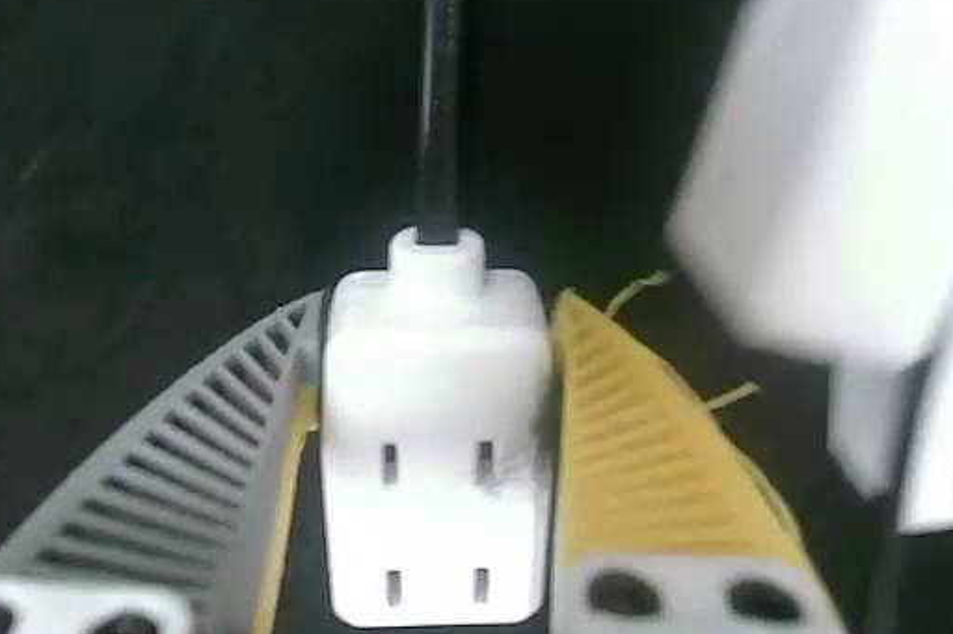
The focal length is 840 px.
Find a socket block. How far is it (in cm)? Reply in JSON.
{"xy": [434, 450], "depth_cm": 11.1}
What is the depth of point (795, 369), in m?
0.131
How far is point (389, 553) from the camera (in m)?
0.118
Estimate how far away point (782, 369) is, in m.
0.131
